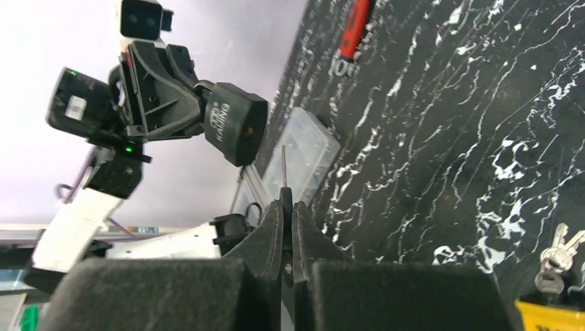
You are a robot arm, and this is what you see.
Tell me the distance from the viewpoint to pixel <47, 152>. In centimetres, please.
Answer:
around 68.0 centimetres
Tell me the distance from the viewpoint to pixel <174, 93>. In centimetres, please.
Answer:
around 28.7 centimetres
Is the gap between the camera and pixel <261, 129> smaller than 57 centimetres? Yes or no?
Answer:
yes
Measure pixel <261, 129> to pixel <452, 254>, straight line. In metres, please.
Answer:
around 0.254 metres
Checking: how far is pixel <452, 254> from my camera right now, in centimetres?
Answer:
around 32.8 centimetres
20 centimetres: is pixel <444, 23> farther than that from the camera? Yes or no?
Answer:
yes
